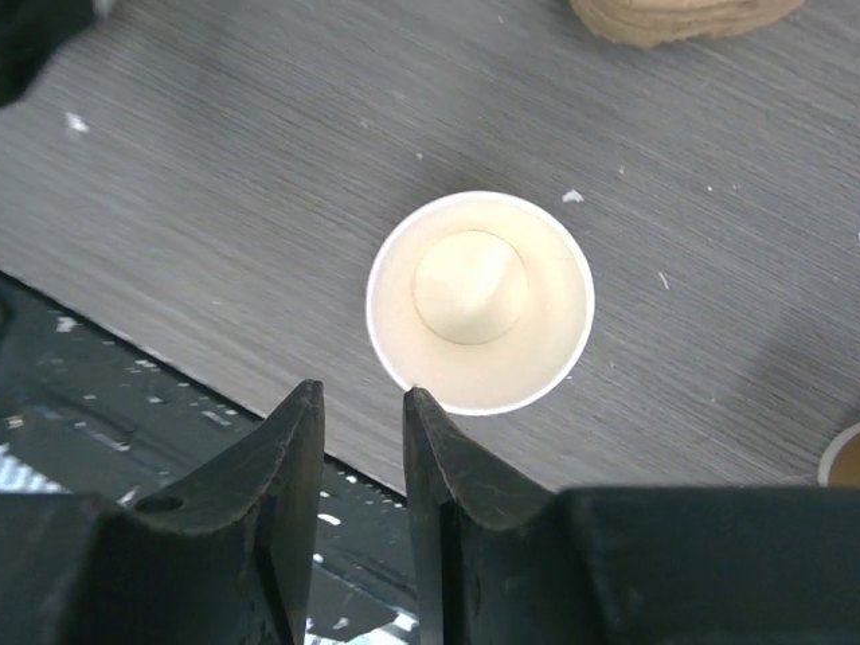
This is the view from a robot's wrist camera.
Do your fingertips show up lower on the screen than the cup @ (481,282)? yes
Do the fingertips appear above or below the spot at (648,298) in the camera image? below
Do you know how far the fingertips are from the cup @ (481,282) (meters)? 0.177 meters
